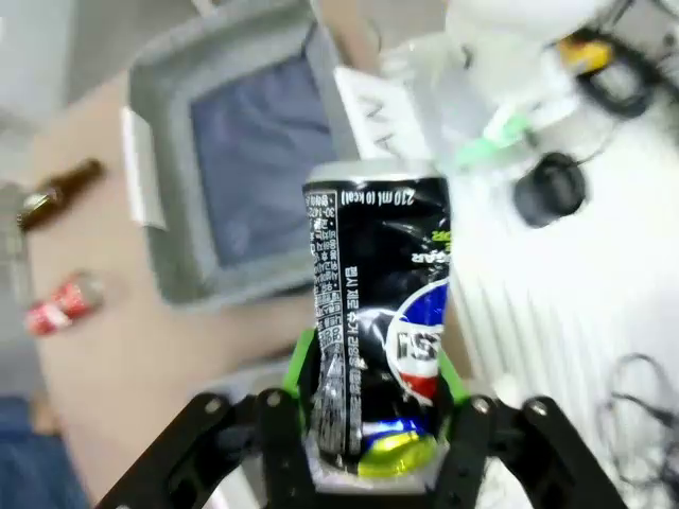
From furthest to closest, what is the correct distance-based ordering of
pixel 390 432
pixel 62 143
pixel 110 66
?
1. pixel 110 66
2. pixel 62 143
3. pixel 390 432

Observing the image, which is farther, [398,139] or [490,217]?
[490,217]

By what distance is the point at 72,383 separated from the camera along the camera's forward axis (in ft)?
1.470

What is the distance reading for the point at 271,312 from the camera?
0.400 meters

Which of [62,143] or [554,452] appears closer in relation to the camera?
[554,452]

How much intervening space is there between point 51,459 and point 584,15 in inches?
34.42

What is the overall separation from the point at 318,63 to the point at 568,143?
0.384 meters

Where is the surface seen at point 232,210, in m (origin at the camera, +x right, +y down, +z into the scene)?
(-0.117, -0.054, 0.408)

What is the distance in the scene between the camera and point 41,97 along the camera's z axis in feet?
5.157

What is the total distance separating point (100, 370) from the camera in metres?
0.438

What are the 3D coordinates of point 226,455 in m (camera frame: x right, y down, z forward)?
(-0.033, 0.057, 0.099)

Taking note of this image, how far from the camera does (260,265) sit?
389mm

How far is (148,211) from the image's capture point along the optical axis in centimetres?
33.5

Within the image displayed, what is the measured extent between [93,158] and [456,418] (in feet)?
1.850

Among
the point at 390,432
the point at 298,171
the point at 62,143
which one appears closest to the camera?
the point at 390,432

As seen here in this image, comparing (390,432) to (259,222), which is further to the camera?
(259,222)

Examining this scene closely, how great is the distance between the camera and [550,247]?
49.0cm

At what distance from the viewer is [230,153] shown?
0.413 metres

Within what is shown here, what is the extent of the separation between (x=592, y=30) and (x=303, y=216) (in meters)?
0.569

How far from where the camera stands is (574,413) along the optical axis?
45.9 centimetres

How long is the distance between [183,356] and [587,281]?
0.549 m

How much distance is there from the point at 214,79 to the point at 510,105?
1.222ft

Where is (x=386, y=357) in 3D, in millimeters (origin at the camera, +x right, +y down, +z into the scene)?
(15, 31, 119)
